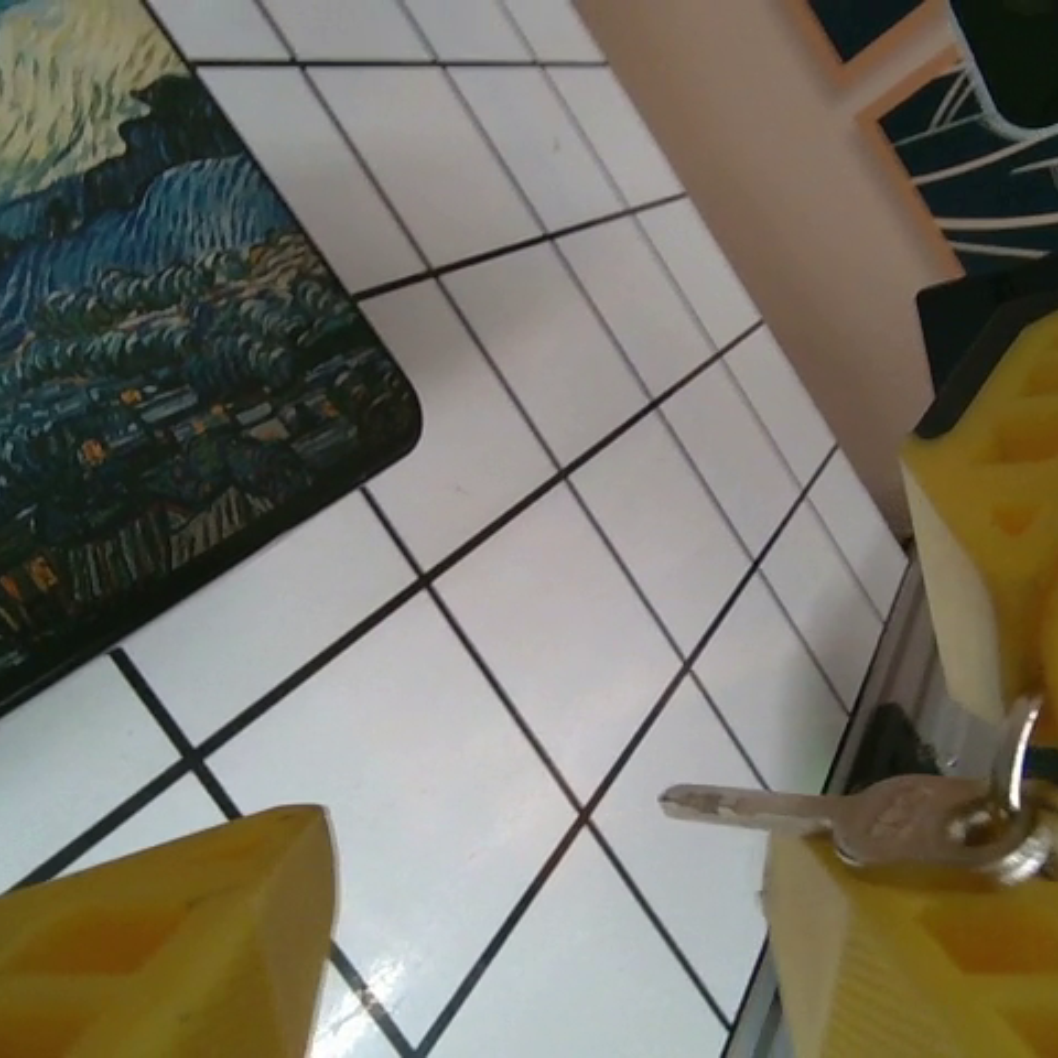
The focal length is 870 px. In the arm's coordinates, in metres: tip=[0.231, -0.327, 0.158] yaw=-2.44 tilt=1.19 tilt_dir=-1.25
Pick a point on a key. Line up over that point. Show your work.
Key: pixel (871, 823)
Where the gripper would land: (75, 966)
Gap right in the picture ≈ 0.009 m
Gap up in the picture ≈ -0.001 m
Picture right, in the arm's axes = (cos(yaw), sin(yaw)) = (cos(-2.44), sin(-2.44)) = (-0.764, -0.645)
Picture up, in the arm's axes = (-sin(yaw), cos(yaw)) = (0.645, -0.764)
Move = gap right * picture right + gap up * picture up = 0.009 * (-0.764, -0.645) + (-0.001) * (0.645, -0.764) = (-0.008, -0.005) m
Target = tip + move = (0.231, -0.327) + (-0.008, -0.005) = (0.223, -0.332) m
Length of the move = sqrt((-0.008)^2 + (-0.005)^2) = 0.009 m
Lined up before moving (within 0.02 m)? 0.009 < 0.02, so yes
